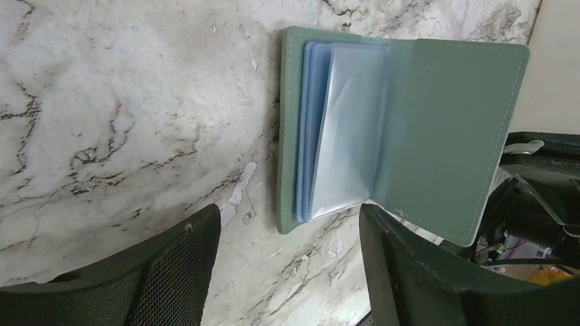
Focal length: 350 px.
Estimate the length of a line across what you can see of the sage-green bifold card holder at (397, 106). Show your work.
True span: about 10.5 cm
Edge pixels: (279, 129), (502, 147)
Span in the image = sqrt((502 - 279)^2 + (147 - 129)^2) = 224 px
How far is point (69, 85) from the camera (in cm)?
11.1
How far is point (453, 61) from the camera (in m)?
0.169
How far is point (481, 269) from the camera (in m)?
0.081
